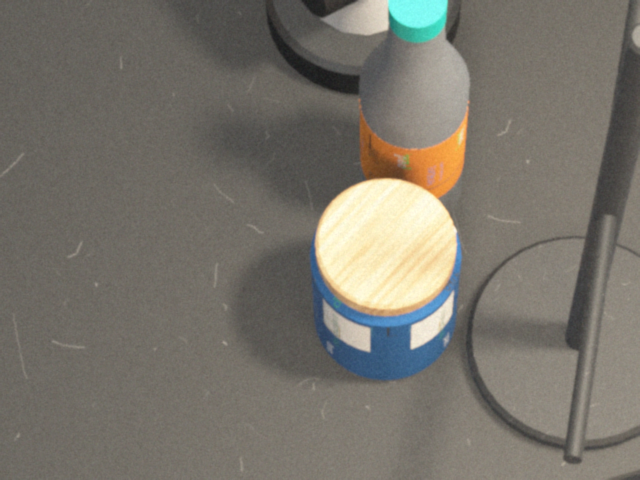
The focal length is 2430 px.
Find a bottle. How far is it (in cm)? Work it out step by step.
Position in the image: (415, 103)
Edges: (360, 107), (467, 107)
Apparent size = 467 − 360 = 107 px
Actual size ≈ 5.8 cm
Depth = focal length × actual size ÷ apparent size = 2430 × 5.8 ÷ 107 = 131.7 cm
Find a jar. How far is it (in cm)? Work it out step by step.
Position in the image: (385, 279)
Edges: (312, 279), (458, 279)
Apparent size = 458 − 312 = 146 px
Actual size ≈ 8.0 cm
Depth = focal length × actual size ÷ apparent size = 2430 × 8.0 ÷ 146 = 133.2 cm
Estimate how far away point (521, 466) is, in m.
1.381
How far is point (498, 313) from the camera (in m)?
1.402
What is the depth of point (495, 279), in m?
1.410
